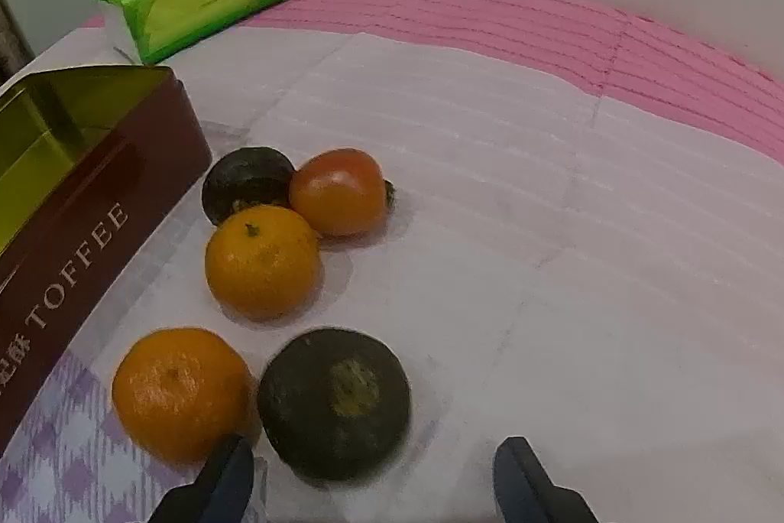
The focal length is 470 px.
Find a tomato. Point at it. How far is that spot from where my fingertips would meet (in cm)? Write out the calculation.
Where the fingertips would meet: pixel (378, 456), depth ≈ 12.9 cm
Tomato: pixel (340, 192), depth ≈ 15.2 cm
Ahead = object depth − fingertip depth = 15.2 − 12.9 = 2.3 cm
Right of the fingertips ≈ -1.2 cm
Down from the fingertips ≈ -8.1 cm
Straight-line distance = √(ahead² + right² + down²) = √(2.3² + (-1.2)² + (-8.1)²) = 8.5 cm
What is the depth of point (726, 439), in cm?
11.6
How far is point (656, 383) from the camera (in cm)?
12.9
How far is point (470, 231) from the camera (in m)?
0.167
